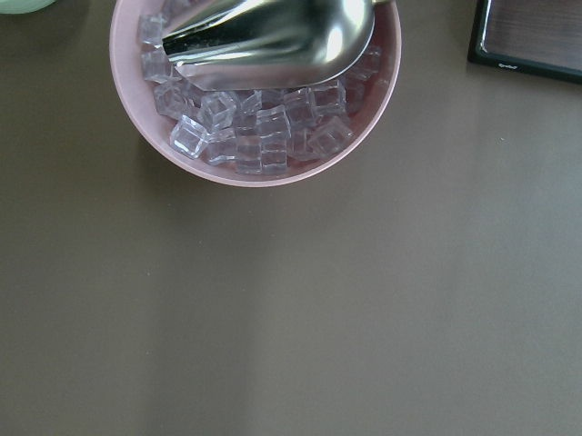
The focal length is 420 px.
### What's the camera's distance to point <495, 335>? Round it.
37cm

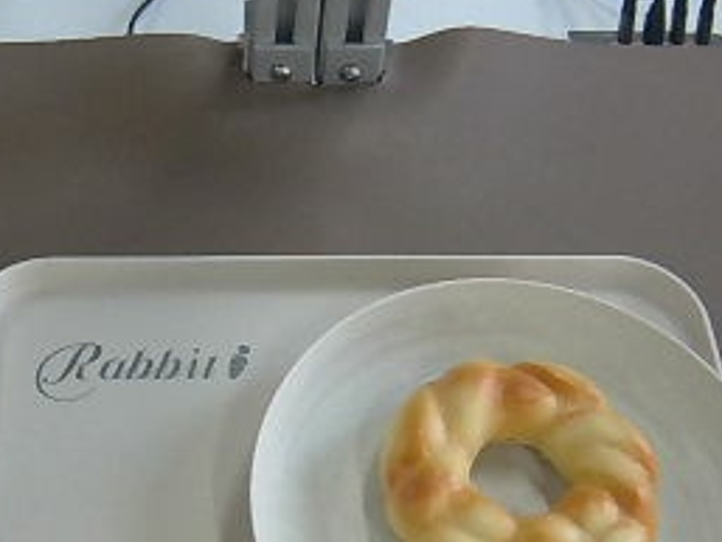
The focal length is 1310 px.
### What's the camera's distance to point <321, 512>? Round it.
49cm

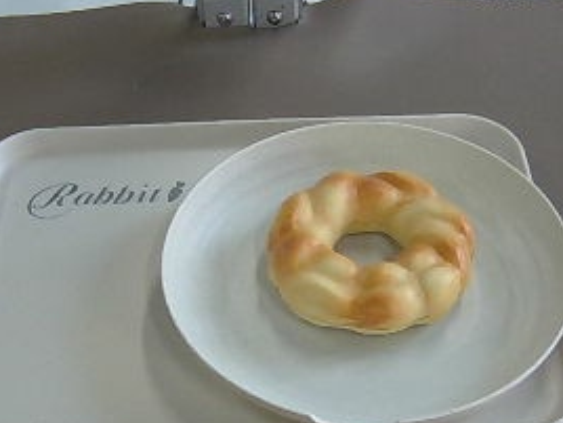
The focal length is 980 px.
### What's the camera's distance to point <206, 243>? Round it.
51cm

